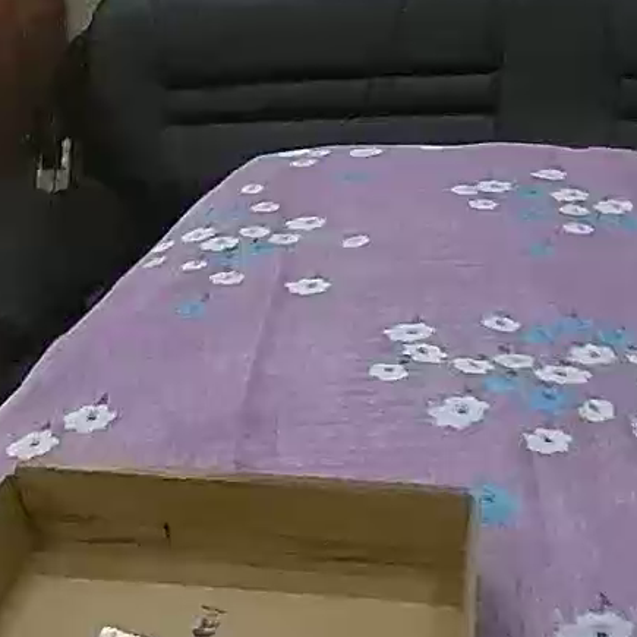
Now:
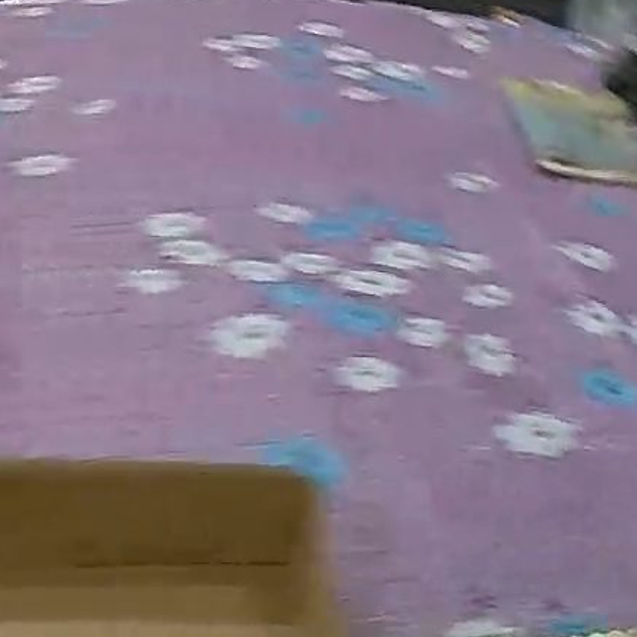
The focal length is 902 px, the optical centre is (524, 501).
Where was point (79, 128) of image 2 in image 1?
[339, 257]
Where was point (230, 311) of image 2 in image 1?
[445, 394]
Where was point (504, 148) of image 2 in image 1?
out of view
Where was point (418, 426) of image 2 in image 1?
[581, 479]
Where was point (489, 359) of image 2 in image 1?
out of view
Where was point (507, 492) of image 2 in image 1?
out of view
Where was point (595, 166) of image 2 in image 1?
out of view
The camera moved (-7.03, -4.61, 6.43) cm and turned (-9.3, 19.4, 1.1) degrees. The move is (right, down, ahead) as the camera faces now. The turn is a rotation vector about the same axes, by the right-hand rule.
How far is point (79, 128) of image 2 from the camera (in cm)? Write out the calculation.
In image 1: (339, 257)
Lens distortion: too large to triangulate
Estimated depth ≈ 39.5 cm
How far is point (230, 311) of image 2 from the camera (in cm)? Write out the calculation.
In image 1: (445, 394)
Lens distortion: too large to triangulate
Estimated depth ≈ 32.2 cm
